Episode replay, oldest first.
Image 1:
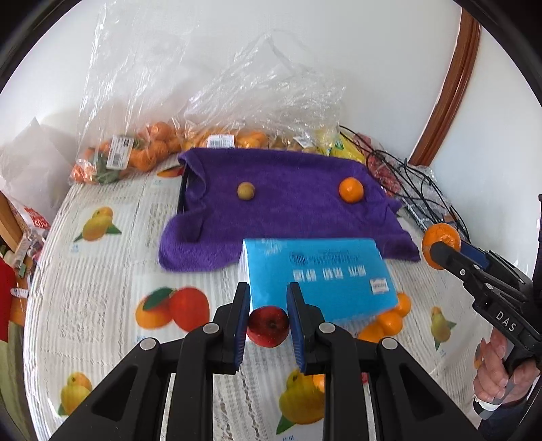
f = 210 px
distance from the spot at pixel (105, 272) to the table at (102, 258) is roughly 2.3 cm
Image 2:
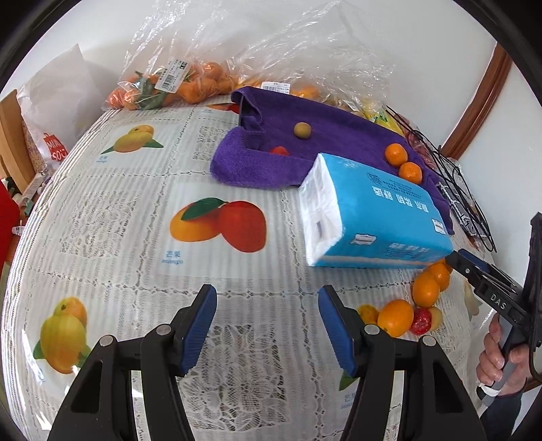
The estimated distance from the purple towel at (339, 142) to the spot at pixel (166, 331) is 33.6 cm.
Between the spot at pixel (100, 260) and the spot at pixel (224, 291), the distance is 10.7 cm.
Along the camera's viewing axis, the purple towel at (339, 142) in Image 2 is 30.0 cm out.
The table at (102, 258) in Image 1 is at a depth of 20.3 cm.
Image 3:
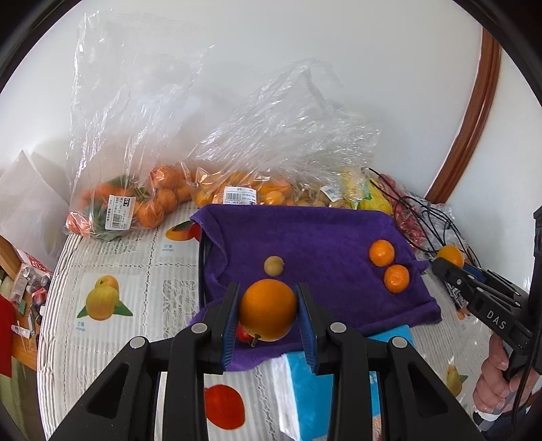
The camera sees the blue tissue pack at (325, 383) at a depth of 13.6 cm.
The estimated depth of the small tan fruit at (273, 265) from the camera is 25.8 cm.
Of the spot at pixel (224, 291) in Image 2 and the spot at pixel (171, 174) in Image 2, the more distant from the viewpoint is the spot at pixel (171, 174) in Image 2.
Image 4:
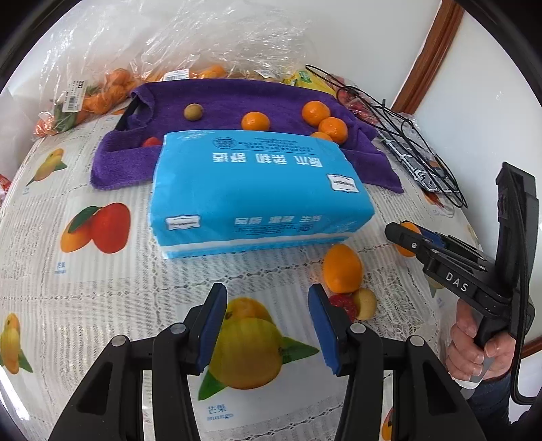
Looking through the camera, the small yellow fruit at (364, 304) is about 14.2 cm away.
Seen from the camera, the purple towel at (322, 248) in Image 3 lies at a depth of 31.8 cm.
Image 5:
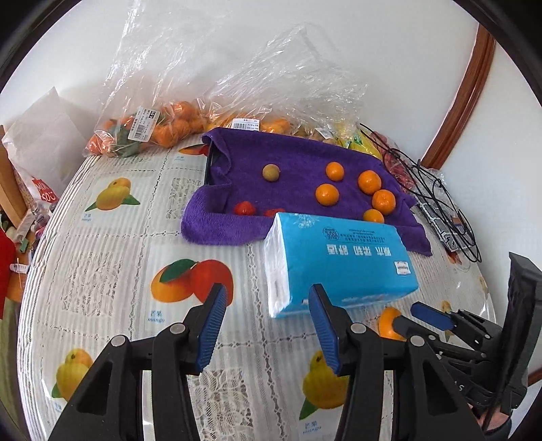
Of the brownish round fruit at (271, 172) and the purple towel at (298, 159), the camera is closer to the brownish round fruit.
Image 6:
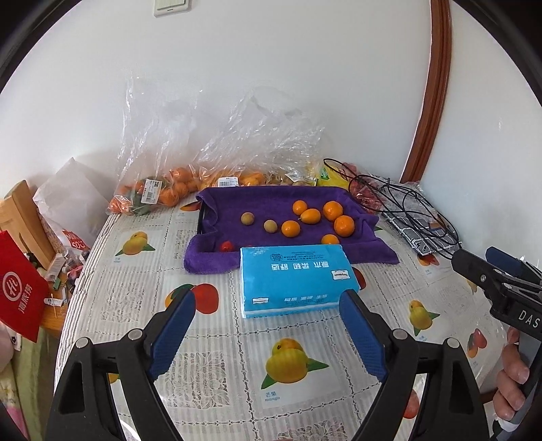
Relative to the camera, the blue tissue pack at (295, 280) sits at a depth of 25.4 cm.
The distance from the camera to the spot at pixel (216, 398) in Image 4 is 10.0 cm.
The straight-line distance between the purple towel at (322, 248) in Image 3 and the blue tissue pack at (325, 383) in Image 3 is 21.2 cm.
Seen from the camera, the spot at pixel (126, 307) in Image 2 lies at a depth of 11.7 cm.
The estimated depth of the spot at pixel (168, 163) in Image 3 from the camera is 30.0 cm.
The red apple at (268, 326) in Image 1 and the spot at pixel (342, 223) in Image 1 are 25.2 cm apart.
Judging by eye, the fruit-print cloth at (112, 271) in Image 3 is 22.3 cm from the camera.
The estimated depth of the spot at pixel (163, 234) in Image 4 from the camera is 11.1 cm.
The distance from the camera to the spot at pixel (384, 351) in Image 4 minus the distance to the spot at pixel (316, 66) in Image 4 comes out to -31.4 cm.
